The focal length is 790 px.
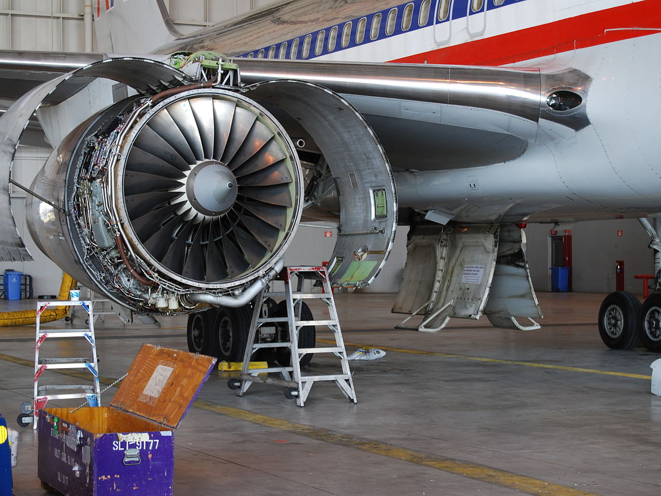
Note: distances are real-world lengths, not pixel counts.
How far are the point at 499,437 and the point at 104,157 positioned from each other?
10.8 ft

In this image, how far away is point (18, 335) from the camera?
42.9 ft

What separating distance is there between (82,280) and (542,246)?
26757mm

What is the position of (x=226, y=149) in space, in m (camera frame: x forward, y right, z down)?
(5.85, -0.77, -0.74)

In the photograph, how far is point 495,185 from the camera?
7.57m

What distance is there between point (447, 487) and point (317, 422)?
1.91m

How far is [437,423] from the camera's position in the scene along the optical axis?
576 cm

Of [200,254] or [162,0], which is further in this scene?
[162,0]

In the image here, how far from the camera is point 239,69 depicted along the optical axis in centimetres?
592

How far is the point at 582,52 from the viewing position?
6.80 meters

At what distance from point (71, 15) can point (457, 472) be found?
2519cm

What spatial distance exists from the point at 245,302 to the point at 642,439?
2.88m

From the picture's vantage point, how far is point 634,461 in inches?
183

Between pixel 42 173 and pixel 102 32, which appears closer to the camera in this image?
pixel 42 173

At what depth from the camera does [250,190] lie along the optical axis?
6.14 meters

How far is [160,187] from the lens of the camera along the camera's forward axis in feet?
18.8

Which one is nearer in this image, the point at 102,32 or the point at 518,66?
the point at 518,66

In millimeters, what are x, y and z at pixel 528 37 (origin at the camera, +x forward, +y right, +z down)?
(7329, 1835, -1948)

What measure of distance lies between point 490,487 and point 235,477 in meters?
1.36

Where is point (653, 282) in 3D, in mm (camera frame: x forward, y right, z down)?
(10068, 4113, 441)

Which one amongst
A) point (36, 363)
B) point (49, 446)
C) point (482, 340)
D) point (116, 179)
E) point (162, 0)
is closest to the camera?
point (49, 446)

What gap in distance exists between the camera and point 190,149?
572 centimetres

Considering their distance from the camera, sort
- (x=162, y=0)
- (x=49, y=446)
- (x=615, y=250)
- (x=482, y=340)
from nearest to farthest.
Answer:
1. (x=49, y=446)
2. (x=482, y=340)
3. (x=162, y=0)
4. (x=615, y=250)
